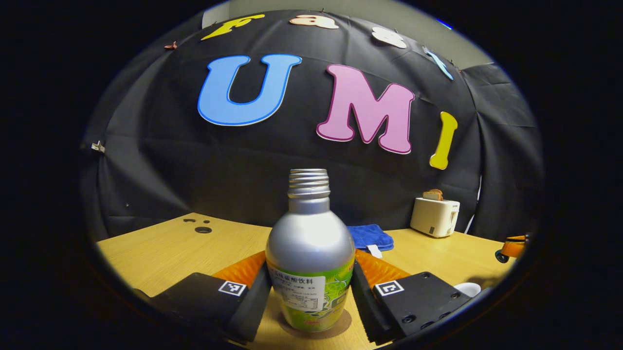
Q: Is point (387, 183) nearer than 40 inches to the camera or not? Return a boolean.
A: true
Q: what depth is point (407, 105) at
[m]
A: 0.423 metres.
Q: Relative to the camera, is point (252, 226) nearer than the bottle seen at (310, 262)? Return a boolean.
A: false
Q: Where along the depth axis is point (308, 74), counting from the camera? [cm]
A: Maybe 37.1 centimetres.
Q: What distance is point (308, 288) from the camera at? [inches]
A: Estimated at 2.8 inches.
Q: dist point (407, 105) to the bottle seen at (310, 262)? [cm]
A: I'd say 60.2 centimetres.
